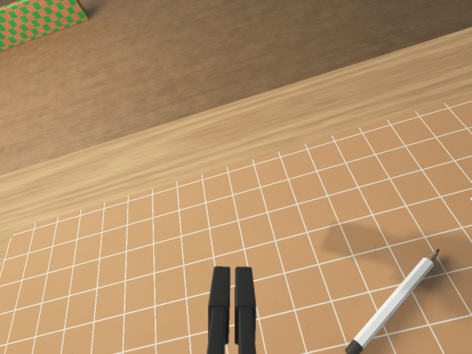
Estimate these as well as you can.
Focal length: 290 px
What lateral offset separates the spot at x=429, y=274 from the gripper's fingertips? Tell me briefly.

5.2 inches right.

where's the pencil seen at x=391, y=304 from the tool tip, lateral vertical and depth
Reply in plain English.

4.0 inches right, 1.5 inches down and 1.5 inches forward to reach the pencil seen at x=391, y=304.

For alignment with the spot at x=164, y=309, would you move the gripper left or right? Tell me briefly.

Looks like left.

left or right to line up w/ the spot at x=138, y=318? Tell me briefly.

The spot at x=138, y=318? left.

In the wrist cam view, is the spot at x=164, y=309 up or down from where the gripper points, and by how much? Tell me briefly.

Should be 2.6 inches down.

Is the gripper going to be short of the spot at x=164, y=309 even after moving 1.8 inches in the direction it points?

Yep.

